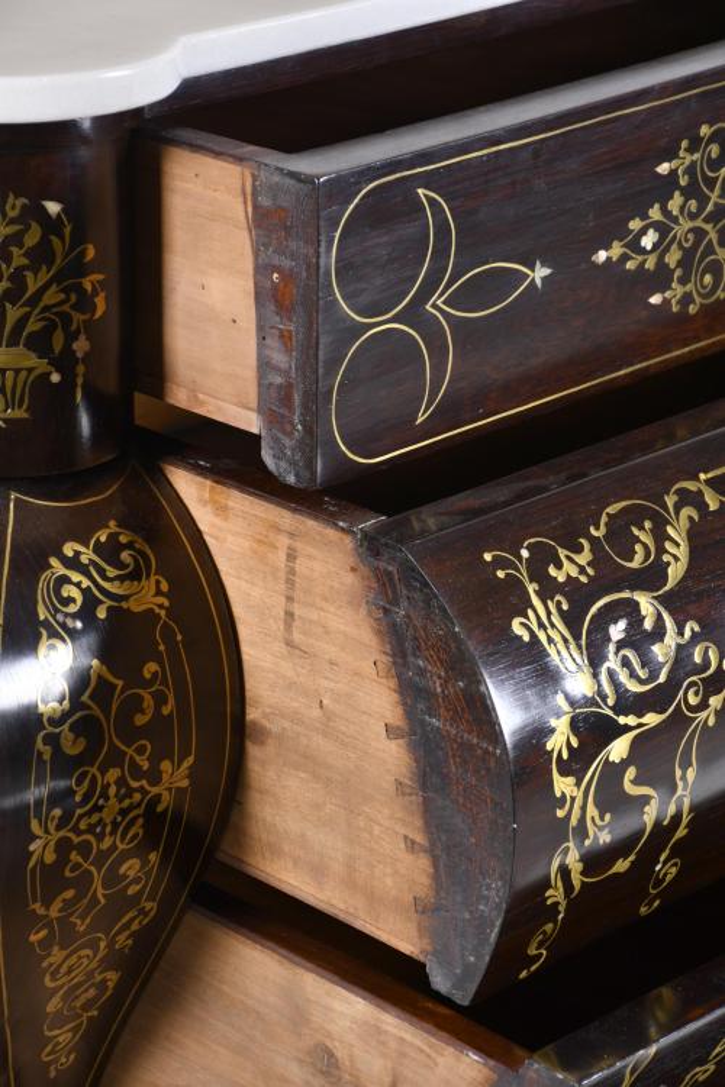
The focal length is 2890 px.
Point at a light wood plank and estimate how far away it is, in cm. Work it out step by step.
Location: (315, 718)
Endpoints: (258, 496), (389, 944)
Apparent size = sqrt((389 - 258)**2 + (944 - 496)**2) = 467 px
Physical size ~ 22.0 cm
Distance = focal length * physical size / apparent size = 2890 * 22.0 / 467 = 136.1 cm
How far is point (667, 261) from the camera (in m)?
1.412
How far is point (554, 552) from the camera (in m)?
1.314
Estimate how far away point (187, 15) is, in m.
1.325
